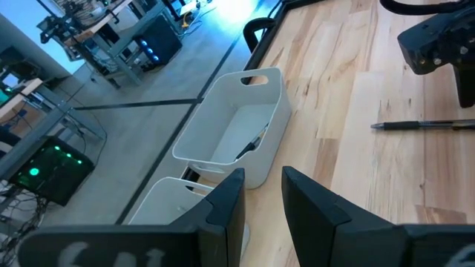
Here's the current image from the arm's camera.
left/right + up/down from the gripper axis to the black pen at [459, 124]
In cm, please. 25.4 centimeters to the right, 3.0 centimeters down.
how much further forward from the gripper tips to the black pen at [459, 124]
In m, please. 0.179 meters.
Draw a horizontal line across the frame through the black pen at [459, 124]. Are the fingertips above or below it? Below.
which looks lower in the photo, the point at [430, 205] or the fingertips The point at [430, 205].
